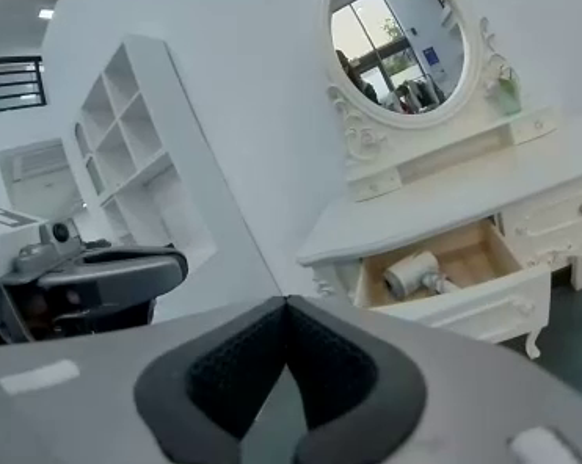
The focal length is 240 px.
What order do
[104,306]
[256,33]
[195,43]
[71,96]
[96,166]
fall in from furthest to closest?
1. [71,96]
2. [96,166]
3. [195,43]
4. [256,33]
5. [104,306]

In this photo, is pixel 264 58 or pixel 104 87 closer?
pixel 264 58

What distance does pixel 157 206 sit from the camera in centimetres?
144.0

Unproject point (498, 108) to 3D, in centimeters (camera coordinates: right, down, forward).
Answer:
(66.2, -34.9, 53.8)

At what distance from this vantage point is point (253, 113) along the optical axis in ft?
3.03

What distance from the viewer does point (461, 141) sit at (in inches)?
22.95

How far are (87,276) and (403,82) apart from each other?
36.18 inches

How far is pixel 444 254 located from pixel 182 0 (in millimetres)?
1511

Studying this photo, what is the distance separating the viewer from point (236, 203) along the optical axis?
1186 mm

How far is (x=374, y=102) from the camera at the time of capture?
702 millimetres

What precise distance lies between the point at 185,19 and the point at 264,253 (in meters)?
1.28

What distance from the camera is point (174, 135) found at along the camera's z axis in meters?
0.93

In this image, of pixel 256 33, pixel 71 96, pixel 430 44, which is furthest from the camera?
pixel 71 96

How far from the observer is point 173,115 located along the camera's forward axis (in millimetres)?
926

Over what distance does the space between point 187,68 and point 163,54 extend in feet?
0.55

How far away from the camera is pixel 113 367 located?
0.05 metres

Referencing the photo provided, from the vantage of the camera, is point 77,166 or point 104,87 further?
point 77,166

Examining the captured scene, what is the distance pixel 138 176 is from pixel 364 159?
1121 mm

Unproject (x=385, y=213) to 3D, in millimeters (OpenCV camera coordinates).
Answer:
(254, -43, 619)

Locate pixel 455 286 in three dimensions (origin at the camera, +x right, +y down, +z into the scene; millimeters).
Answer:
(313, 116, 413)

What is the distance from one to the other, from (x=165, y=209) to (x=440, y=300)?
4.978 feet

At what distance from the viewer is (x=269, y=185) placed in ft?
3.50

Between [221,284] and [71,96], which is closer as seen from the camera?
[221,284]
